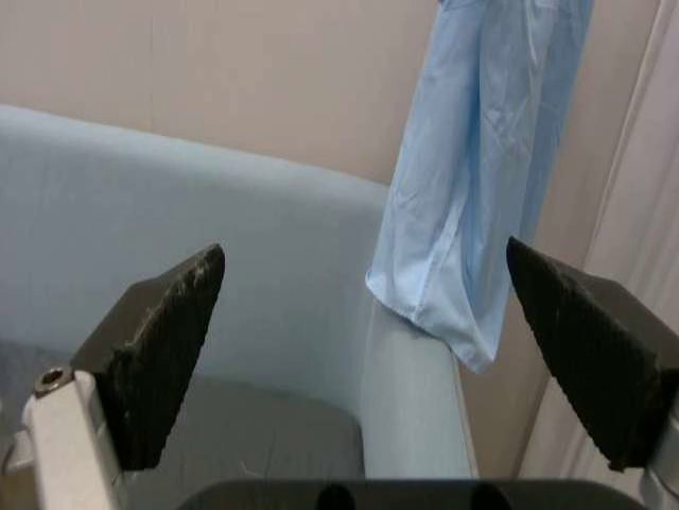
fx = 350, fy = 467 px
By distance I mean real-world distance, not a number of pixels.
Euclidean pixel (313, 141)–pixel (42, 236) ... 0.605 m
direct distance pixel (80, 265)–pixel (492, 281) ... 0.822 m
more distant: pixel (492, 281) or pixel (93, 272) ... pixel (93, 272)
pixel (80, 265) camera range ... 0.753 m
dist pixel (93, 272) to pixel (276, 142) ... 0.455 m
